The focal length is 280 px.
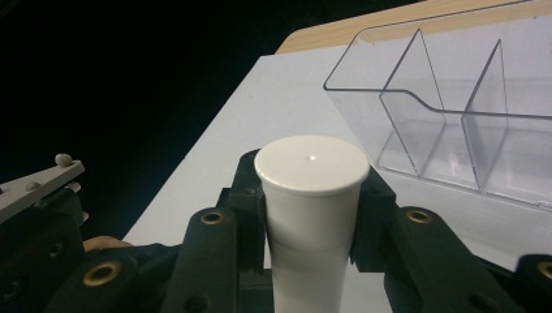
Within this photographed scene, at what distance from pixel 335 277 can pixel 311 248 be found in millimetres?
17

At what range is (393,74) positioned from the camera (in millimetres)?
172

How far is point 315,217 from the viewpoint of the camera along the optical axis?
0.074m

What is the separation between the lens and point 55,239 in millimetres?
119

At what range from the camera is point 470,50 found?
0.174 metres

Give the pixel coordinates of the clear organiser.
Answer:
[456, 111]

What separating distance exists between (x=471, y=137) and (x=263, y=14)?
50.17 inches

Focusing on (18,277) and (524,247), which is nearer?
(18,277)

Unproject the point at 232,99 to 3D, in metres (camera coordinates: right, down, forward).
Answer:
(-0.076, -0.100, 0.503)

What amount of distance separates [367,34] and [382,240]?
17.1 centimetres

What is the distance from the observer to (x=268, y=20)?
50.30 inches

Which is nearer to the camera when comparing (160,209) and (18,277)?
(18,277)

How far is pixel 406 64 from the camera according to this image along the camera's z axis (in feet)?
0.593

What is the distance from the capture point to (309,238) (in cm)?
7.7

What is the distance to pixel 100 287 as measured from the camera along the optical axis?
5.4cm

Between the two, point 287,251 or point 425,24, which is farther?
point 425,24

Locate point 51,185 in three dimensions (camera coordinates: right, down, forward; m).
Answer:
(-0.086, 0.012, 0.108)

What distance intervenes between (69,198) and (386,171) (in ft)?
0.735
